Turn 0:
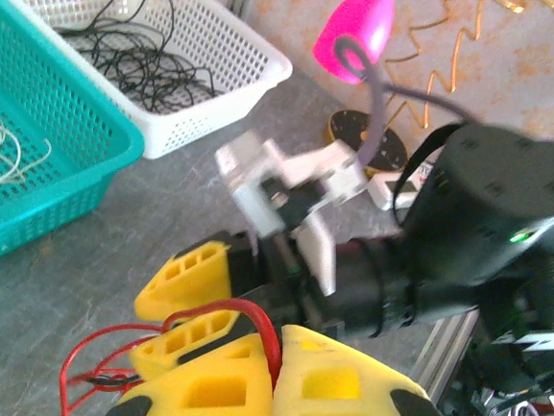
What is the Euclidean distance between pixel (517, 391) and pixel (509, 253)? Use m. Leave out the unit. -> 0.351
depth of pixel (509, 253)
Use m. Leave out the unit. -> 0.168
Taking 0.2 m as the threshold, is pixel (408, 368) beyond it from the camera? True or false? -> true
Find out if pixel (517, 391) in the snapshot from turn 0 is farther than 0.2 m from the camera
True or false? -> true
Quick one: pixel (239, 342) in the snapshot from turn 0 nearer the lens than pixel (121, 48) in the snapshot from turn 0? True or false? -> true
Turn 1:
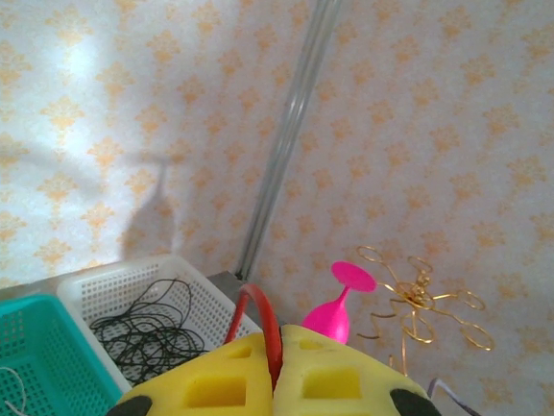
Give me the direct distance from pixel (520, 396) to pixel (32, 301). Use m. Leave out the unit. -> 0.842
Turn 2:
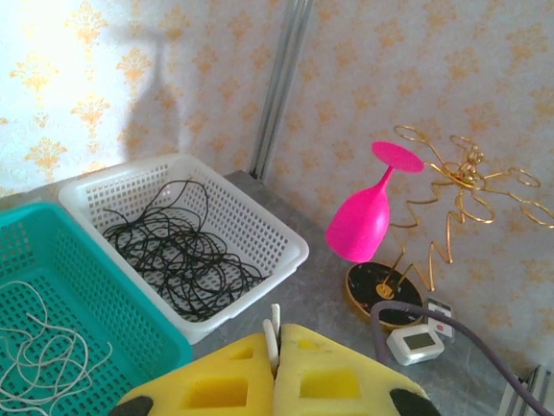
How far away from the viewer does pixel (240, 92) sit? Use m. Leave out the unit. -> 0.801
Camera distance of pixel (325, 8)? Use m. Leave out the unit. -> 0.735
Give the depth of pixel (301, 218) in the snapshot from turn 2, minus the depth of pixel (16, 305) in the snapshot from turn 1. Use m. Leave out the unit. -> 0.263
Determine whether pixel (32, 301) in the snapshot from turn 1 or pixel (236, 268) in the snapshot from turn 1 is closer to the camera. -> pixel (32, 301) in the snapshot from turn 1
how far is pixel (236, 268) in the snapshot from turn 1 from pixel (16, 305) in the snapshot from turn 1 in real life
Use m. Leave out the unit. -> 0.552
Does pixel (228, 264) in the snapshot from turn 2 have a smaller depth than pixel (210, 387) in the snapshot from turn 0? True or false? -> false
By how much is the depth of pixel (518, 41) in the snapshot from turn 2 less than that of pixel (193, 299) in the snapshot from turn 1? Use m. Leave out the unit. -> 0.239
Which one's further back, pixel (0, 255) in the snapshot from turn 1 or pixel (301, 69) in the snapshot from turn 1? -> pixel (301, 69) in the snapshot from turn 1
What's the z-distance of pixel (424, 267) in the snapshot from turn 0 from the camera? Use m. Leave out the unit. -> 0.196
